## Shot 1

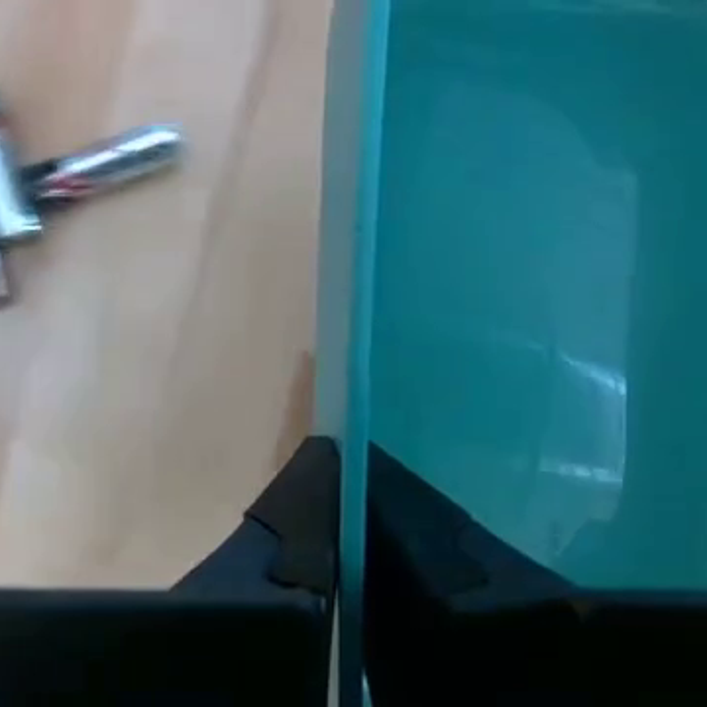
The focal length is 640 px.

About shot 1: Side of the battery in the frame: left.
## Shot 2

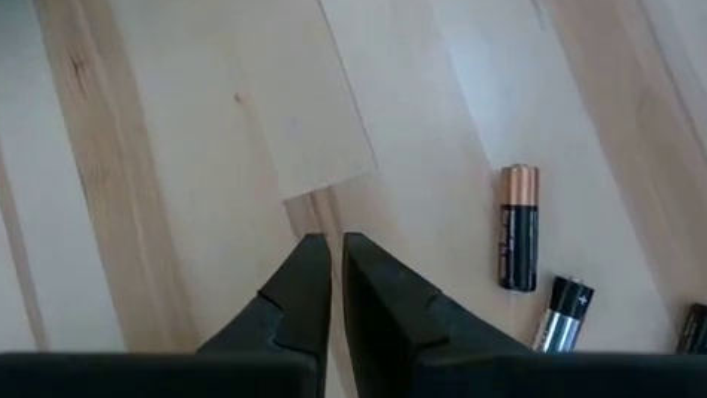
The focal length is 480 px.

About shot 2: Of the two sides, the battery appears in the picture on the right.
